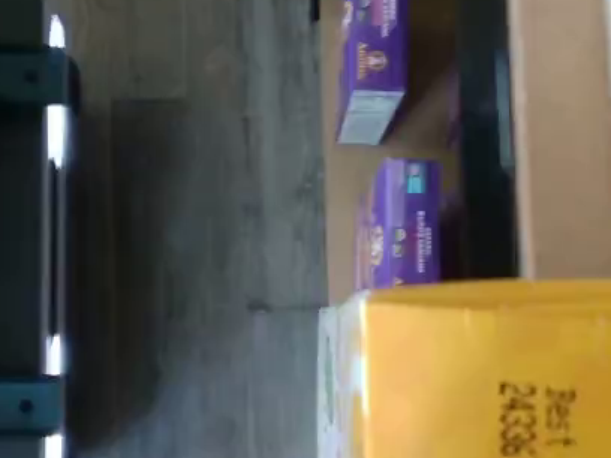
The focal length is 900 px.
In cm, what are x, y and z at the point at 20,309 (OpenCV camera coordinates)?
(-20.9, 5.9, 65.4)

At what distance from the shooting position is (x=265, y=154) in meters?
1.03

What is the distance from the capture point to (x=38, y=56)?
659 millimetres

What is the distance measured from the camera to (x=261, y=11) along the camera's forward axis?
1.06 m

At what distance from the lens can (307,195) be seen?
1.03 meters

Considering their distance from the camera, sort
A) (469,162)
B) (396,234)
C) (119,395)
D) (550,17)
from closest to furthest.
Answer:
(550,17)
(469,162)
(396,234)
(119,395)

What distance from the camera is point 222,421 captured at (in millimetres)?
985

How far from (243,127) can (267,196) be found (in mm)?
85

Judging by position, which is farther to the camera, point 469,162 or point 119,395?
point 119,395

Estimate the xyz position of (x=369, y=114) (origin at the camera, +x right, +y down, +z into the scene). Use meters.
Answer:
(0.058, -0.105, 0.832)

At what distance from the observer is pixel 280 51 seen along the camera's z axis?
1055mm

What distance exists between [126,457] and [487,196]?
2.464 ft

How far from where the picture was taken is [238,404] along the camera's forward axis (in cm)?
98.9

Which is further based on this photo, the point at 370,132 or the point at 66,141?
the point at 370,132

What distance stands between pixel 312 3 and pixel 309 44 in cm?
4.6

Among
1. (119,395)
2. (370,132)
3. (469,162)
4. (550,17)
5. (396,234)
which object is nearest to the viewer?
(550,17)

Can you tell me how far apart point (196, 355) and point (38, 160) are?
15.10 inches

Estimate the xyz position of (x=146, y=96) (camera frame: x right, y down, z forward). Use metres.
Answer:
(-0.183, -0.152, 1.037)

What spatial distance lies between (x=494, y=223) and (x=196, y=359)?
2.371ft

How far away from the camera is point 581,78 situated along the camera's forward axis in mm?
286

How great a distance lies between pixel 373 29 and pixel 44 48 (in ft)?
0.89

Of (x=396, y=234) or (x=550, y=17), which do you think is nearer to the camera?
(x=550, y=17)

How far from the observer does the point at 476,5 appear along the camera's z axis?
12.99 inches
